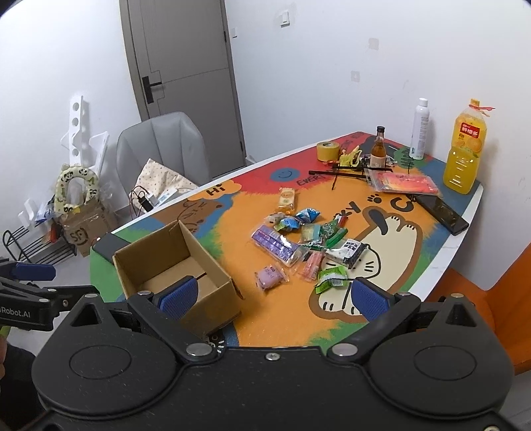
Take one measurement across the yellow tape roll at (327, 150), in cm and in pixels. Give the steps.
True size ≈ 7.9 cm
Edges: (317, 151), (340, 151)
Size in the image = 340 − 317 = 23 px
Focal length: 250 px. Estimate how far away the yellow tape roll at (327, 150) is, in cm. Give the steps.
Distance from the camera = focal length × true size ÷ size in the image = 250 × 7.9 ÷ 23 = 85.9 cm
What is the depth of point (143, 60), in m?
1.456
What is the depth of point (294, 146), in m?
1.670
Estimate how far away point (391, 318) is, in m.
0.071
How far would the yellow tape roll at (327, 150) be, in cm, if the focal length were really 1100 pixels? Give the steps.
Distance from the camera = focal length × true size ÷ size in the image = 1100 × 7.9 ÷ 23 = 377.8 cm
